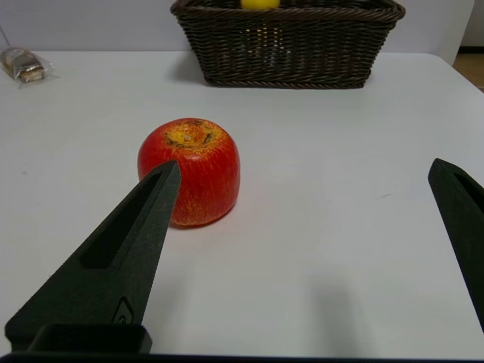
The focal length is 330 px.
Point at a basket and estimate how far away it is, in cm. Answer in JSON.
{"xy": [288, 46], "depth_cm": 44.1}
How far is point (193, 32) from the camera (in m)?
0.43
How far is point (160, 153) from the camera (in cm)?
23.6
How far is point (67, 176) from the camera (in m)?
0.32
